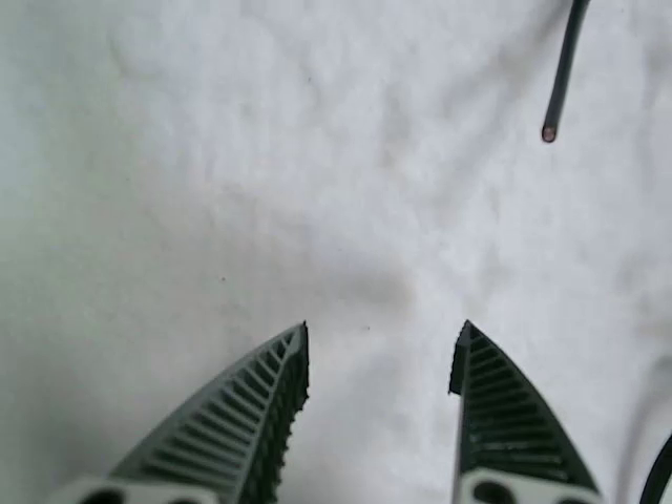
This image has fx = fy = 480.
How far is the point at (x=377, y=195) located from the point at (x=440, y=59) (mm)? Leave out the unit.

38

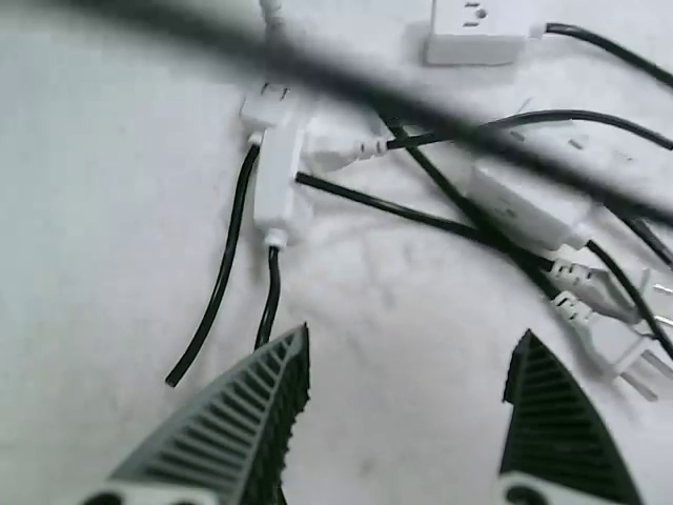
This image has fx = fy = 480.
How far is the point at (x=197, y=287) located from the point at (x=136, y=250) (mm)? Leave out the unit.

36

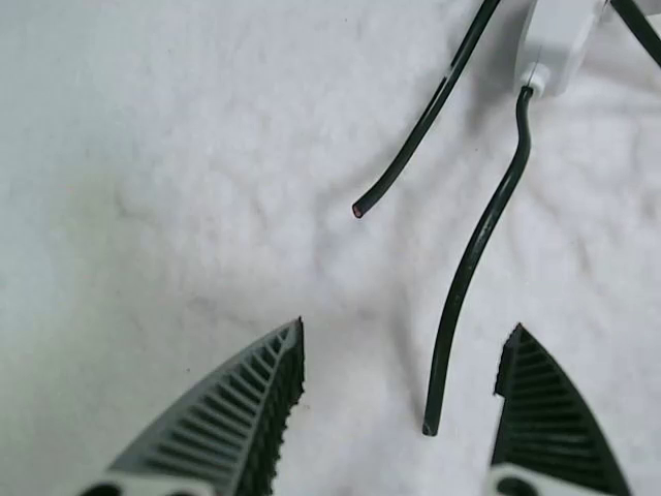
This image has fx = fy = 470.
How far is the point at (x=93, y=119) located from the point at (x=388, y=164) (mm)? Leave out the unit.

113

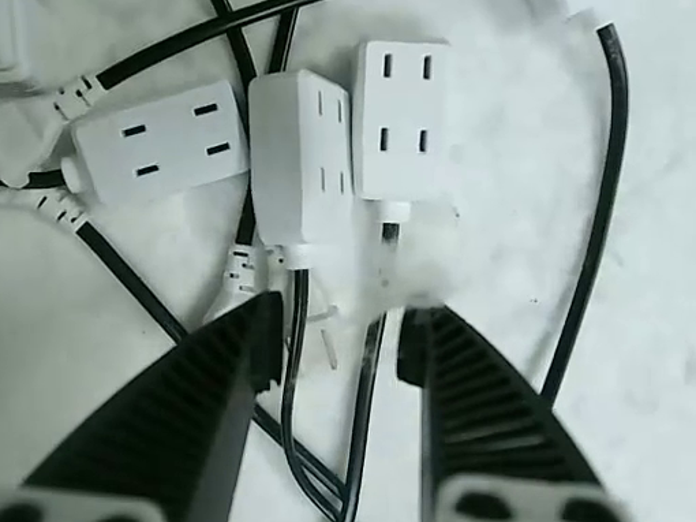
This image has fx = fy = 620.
How far is the point at (x=617, y=279) located from the point at (x=631, y=178) (mm)? Leave out the unit.

35

